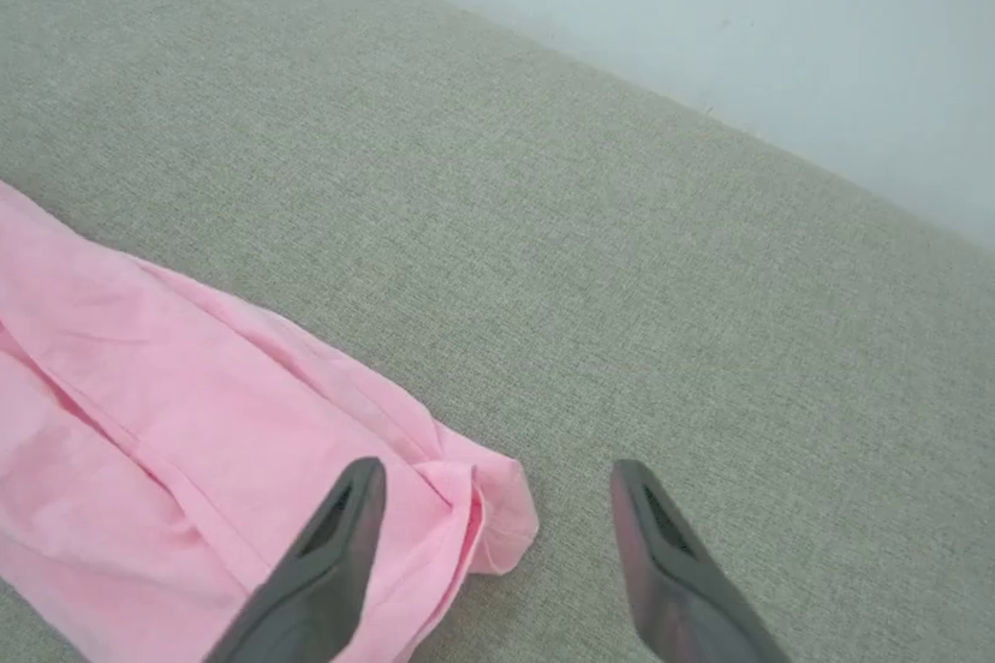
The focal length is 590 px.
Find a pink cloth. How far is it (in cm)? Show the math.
Position in the image: (121, 423)
Edge pixels: (13, 586), (198, 282)
Span in pixels = √((198 - 13)² + (586 - 282)²) = 356 px
Physical span ≈ 12.9 cm
Distance = focal length × physical span / span in pixels = 590 × 12.9 / 356 = 21.4 cm
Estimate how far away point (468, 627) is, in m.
0.211
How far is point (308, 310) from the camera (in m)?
0.258
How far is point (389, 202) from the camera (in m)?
0.292
